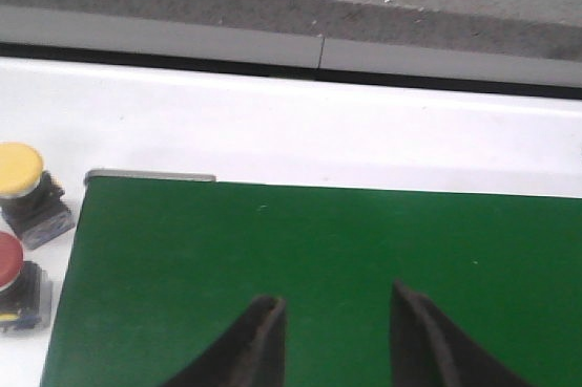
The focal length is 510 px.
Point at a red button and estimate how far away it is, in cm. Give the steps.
Pixel: (11, 246)
Opposite edges: (11, 236), (11, 281)
Apparent size = 281 - 236 = 45 px
True size ≈ 2.5 cm
Distance from the camera = focal length × true size / apparent size = 510 × 2.5 / 45 = 28.3 cm
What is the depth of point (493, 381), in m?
0.078
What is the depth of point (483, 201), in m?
0.361
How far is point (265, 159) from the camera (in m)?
0.432
